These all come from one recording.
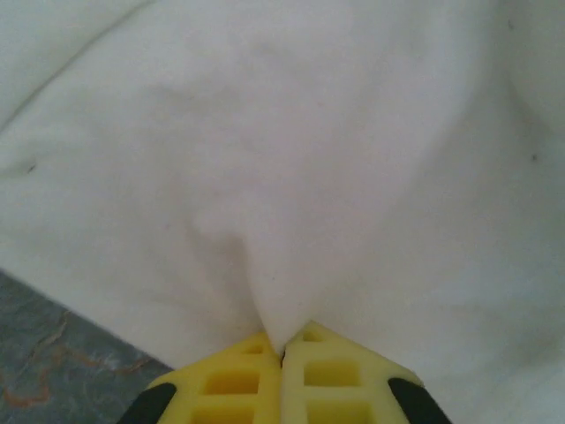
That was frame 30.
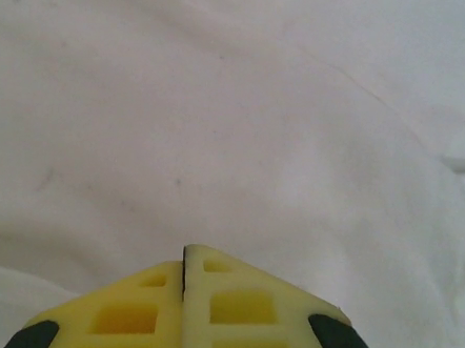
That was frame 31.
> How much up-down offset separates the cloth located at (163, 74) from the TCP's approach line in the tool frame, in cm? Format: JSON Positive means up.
{"up_cm": 2.8}
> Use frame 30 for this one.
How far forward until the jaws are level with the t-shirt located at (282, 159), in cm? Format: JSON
{"value_cm": 2.4}
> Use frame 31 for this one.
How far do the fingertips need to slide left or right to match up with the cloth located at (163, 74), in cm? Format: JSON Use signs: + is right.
{"right_cm": -0.7}
